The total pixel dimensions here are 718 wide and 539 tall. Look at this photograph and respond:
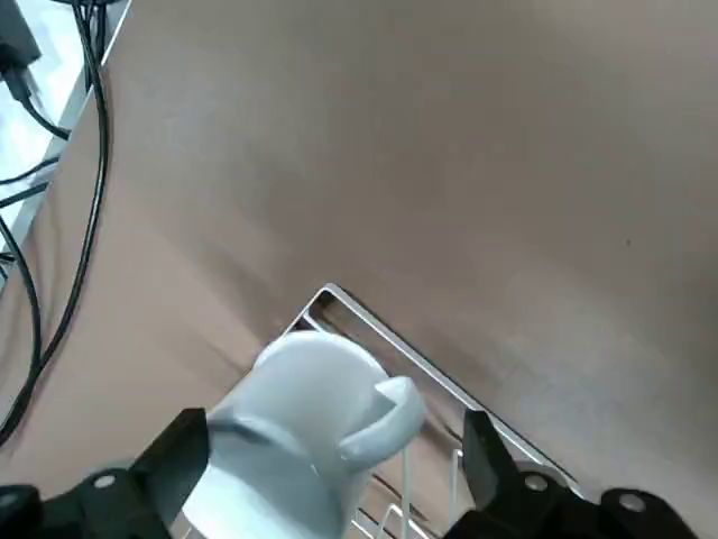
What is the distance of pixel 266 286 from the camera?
31.0 centimetres

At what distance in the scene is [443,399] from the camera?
30.1cm

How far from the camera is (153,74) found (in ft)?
0.967

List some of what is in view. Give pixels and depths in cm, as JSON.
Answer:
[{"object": "white mug", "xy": [297, 422], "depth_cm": 14.6}]

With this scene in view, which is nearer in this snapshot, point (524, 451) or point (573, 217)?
point (573, 217)

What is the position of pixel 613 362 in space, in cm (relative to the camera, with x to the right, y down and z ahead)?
(16.2, 5.5, 27.8)

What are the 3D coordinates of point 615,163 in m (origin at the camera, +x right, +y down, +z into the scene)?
(0.151, -0.067, 0.255)

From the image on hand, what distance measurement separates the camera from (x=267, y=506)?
0.460 ft

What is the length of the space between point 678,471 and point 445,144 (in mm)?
262

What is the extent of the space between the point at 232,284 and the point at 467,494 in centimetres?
22.7

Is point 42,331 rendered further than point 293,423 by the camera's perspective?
Yes

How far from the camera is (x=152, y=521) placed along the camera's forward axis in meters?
0.077

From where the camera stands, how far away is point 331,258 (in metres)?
0.298

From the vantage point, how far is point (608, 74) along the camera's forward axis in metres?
0.247

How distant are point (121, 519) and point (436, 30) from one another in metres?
0.277

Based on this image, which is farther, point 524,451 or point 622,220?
point 524,451

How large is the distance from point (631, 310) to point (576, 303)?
0.108 feet

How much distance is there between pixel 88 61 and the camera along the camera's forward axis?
0.974 feet
